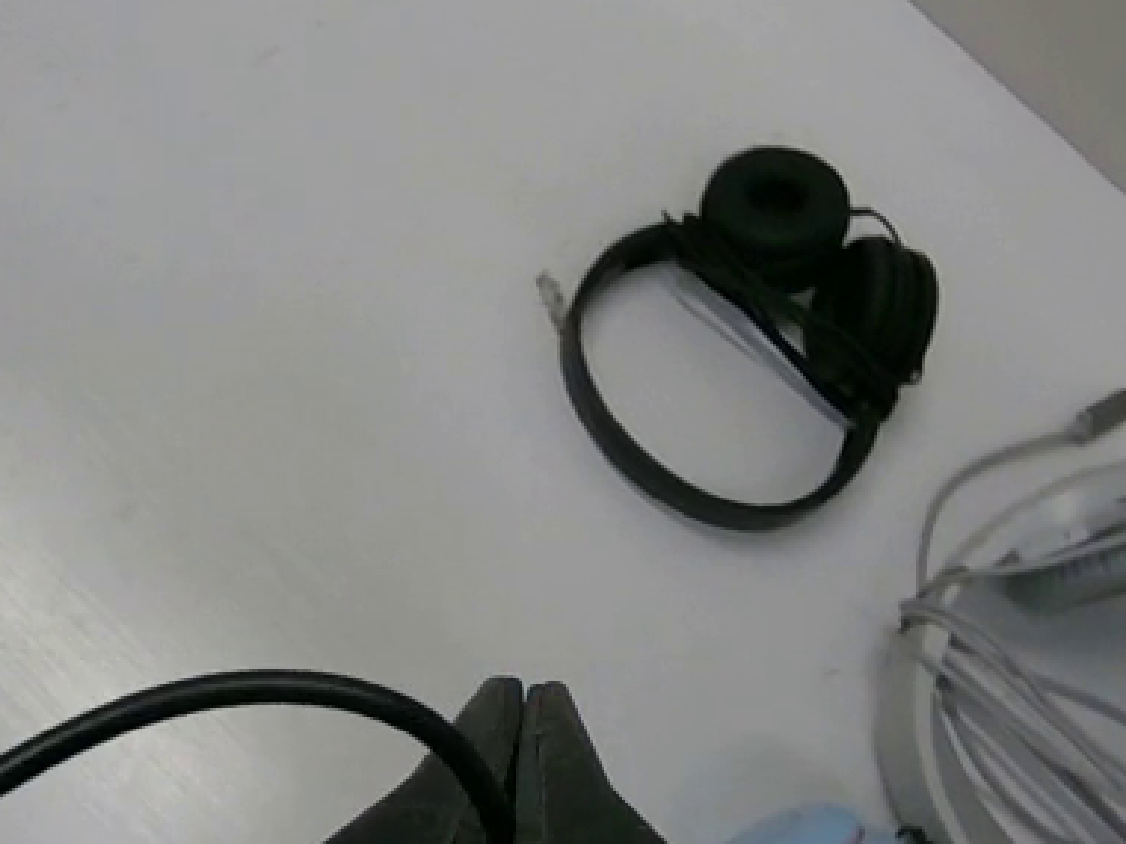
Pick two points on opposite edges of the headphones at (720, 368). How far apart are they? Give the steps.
Physical span ≈ 16.0 cm
Opposite edges: (600, 447), (905, 247)
Apparent span = √((905 − 600)² + (447 − 247)²) = 365 px
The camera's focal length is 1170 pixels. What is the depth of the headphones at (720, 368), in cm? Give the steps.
Distance from the camera = focal length × physical span ÷ apparent span = 1170 × 16.0 ÷ 365 = 51.3 cm
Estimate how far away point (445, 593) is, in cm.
46.7
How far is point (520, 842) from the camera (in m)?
0.09
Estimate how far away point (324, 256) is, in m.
0.50
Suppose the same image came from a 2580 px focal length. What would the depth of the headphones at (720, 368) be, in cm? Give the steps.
Distance from the camera = focal length × physical span ÷ apparent span = 2580 × 16.0 ÷ 365 = 113.1 cm
